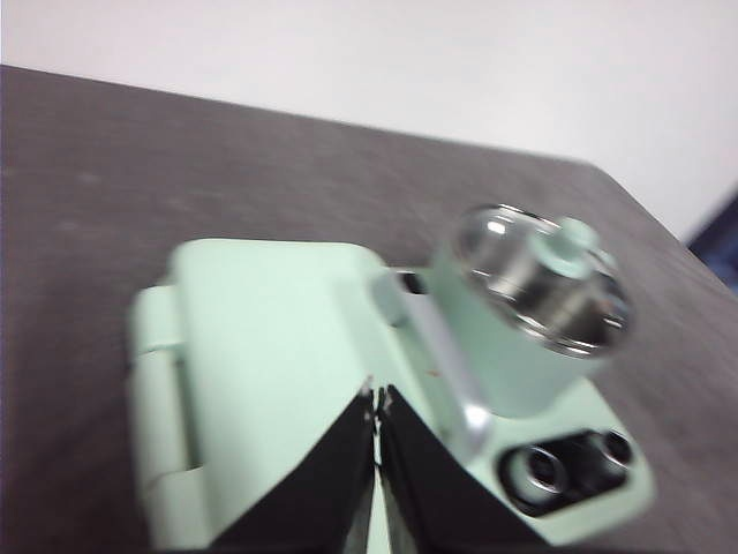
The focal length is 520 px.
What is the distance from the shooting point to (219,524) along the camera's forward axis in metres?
0.246

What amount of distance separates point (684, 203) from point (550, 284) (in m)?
1.221

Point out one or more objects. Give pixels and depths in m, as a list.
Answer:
- steamer [525,317]: 0.354 m

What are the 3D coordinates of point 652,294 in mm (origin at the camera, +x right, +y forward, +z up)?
(408, 783, -26)

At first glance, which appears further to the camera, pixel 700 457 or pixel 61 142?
pixel 700 457

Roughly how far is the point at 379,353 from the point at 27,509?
22.1 centimetres

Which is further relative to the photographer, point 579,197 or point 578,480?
point 579,197

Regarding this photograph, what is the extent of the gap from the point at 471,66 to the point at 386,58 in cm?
14.8

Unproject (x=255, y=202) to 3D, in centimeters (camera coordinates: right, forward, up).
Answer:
(-13.3, 57.0, 8.2)

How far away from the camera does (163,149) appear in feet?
1.887

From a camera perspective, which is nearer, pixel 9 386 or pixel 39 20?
pixel 9 386

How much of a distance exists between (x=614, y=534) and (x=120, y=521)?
0.377 m

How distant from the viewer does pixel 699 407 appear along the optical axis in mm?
619

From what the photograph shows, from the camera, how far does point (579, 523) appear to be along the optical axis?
1.187ft

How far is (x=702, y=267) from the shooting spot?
36.69 inches

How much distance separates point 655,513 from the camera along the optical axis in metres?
0.474

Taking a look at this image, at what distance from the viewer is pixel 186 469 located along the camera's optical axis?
266 millimetres

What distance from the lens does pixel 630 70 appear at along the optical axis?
0.945 metres
